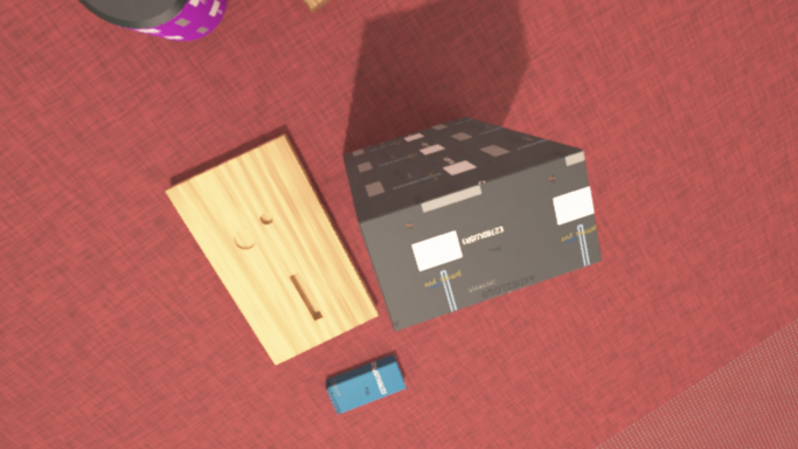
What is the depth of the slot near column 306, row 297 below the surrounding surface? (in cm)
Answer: 1.1
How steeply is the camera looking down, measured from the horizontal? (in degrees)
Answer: 72
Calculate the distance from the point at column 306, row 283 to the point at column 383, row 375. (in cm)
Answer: 12.7
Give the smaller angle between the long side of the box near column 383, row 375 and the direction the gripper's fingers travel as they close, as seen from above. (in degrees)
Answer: 19
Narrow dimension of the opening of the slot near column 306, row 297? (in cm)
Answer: 0.9
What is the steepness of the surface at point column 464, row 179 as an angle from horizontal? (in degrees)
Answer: 90
